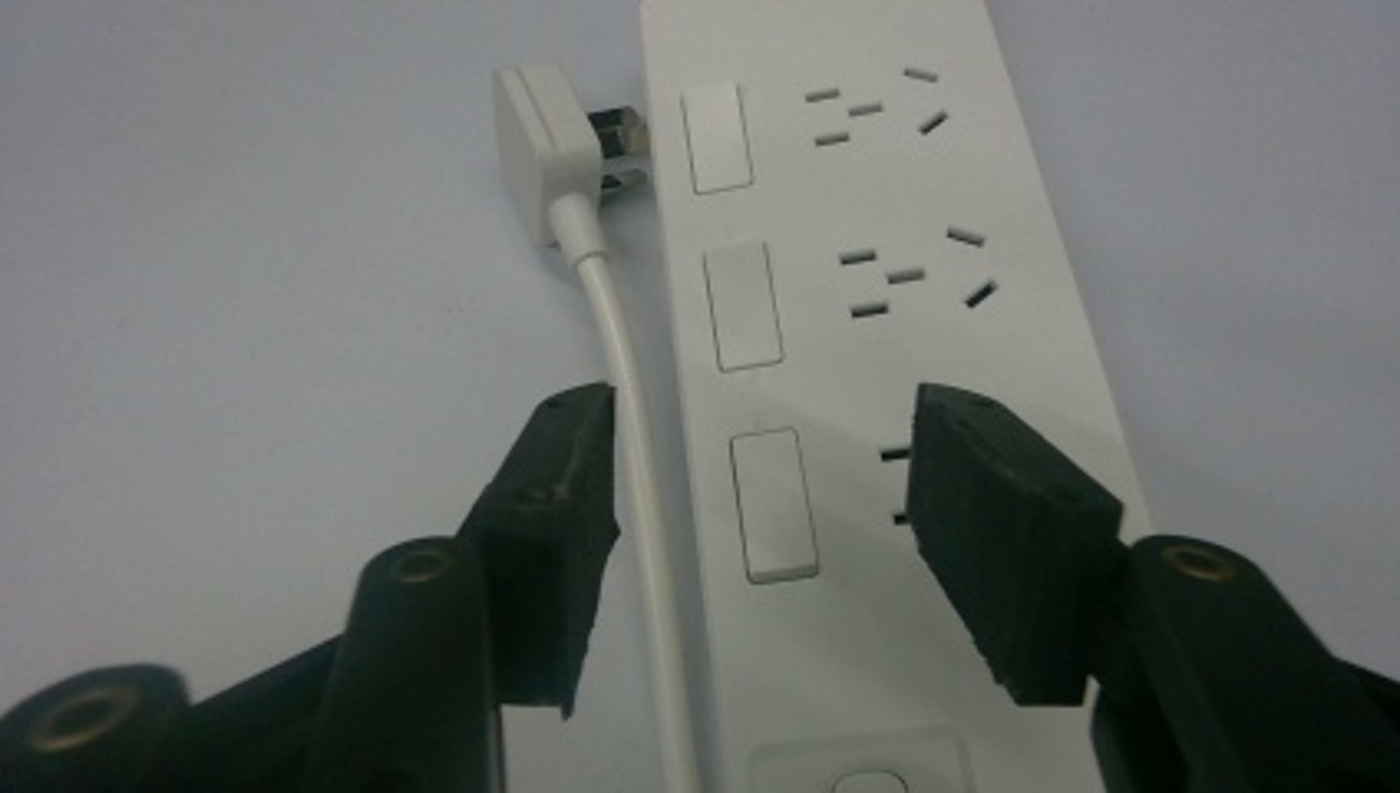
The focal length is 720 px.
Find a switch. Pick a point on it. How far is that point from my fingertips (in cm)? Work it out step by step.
Where the fingertips would meet: at (755, 437), depth ≈ 11.2 cm
Switch: at (774, 517), depth ≈ 14.2 cm
Ahead = object depth - fingertip depth = 14.2 - 11.2 = 3.0 cm
Right of the fingertips ≈ 0.6 cm
Down from the fingertips ≈ 1.7 cm
Distance = √(ahead² + right² + down²) = √(3.0² + 0.6² + 1.7²) = 3.5 cm
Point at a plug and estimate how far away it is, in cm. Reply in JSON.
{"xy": [556, 140], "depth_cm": 16.7}
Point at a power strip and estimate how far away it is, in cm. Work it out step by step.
Pixel: (866, 269)
Edge pixels: (684, 411), (1105, 377)
Apparent size = √((1105 - 684)² + (411 - 377)²) = 422 px
Actual size ≈ 8.4 cm
Depth = focal length × actual size / apparent size = 720 × 8.4 / 422 = 14.3 cm
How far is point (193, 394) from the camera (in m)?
0.200
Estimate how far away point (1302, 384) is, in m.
0.157
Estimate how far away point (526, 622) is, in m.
0.073
